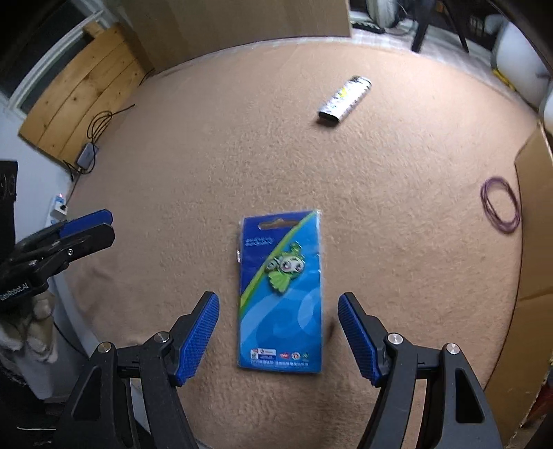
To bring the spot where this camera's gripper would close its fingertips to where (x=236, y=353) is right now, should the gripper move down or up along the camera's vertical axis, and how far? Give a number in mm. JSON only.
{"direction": "down", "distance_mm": 44}

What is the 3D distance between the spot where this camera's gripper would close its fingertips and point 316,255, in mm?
36

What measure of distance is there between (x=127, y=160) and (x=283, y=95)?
26.3cm

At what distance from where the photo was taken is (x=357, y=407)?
10.1cm

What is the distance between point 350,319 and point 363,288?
3.8 cm

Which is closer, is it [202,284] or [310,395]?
[310,395]

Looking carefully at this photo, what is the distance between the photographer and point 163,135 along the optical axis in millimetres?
248

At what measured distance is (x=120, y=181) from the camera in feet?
0.836

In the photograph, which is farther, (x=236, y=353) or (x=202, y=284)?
(x=202, y=284)

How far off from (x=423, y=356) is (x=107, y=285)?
0.305 m

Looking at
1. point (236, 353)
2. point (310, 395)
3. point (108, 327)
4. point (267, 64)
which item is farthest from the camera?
point (267, 64)

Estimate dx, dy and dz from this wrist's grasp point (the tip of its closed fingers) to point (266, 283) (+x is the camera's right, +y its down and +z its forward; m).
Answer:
(-0.009, -0.008, 0.009)

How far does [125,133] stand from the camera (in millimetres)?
314

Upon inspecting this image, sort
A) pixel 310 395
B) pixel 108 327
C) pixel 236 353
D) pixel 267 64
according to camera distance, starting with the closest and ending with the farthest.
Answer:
pixel 310 395
pixel 236 353
pixel 108 327
pixel 267 64

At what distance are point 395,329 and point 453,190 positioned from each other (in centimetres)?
11.3

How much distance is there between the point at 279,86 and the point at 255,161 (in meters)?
0.118

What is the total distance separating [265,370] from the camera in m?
0.123

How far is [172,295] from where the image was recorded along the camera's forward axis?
6.47 inches

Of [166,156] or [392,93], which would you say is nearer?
[392,93]

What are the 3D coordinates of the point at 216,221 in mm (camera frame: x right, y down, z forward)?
(-51, -15, 172)

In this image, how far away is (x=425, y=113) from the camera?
0.145m

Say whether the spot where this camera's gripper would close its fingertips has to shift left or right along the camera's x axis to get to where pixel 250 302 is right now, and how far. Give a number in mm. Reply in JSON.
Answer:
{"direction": "left", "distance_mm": 19}

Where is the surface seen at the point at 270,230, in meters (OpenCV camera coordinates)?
(-0.005, -0.007, 0.149)

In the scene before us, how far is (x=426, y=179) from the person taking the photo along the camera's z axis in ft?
0.428

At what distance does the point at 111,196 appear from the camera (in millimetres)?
252

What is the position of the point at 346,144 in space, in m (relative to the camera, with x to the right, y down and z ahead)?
(0.057, -0.079, 0.158)

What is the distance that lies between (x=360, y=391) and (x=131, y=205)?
0.988ft
